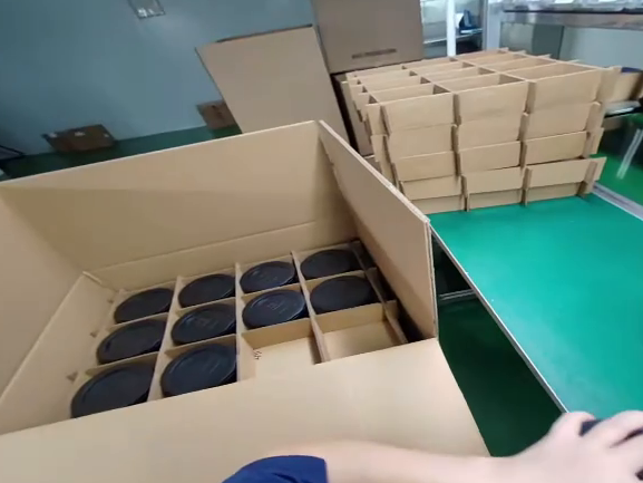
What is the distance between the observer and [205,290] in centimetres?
82.0

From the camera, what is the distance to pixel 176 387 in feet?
1.815

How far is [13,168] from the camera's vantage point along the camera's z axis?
6.431m

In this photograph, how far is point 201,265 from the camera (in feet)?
2.903

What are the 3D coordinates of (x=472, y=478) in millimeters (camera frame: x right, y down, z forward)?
(107, 230, 205)

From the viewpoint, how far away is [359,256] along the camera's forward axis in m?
0.779

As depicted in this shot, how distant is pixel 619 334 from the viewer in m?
0.412

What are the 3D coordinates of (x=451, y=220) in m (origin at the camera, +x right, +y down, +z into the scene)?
(0.301, -0.067, 0.815)

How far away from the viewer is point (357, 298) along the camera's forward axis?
2.234 ft

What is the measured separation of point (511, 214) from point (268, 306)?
0.594 meters

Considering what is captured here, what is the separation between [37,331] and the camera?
2.574ft

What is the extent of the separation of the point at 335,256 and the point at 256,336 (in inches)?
11.21

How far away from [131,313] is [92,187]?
0.322 metres

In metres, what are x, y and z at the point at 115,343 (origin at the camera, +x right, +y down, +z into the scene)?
(-0.370, 0.254, 0.708)

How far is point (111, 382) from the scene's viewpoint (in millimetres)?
611
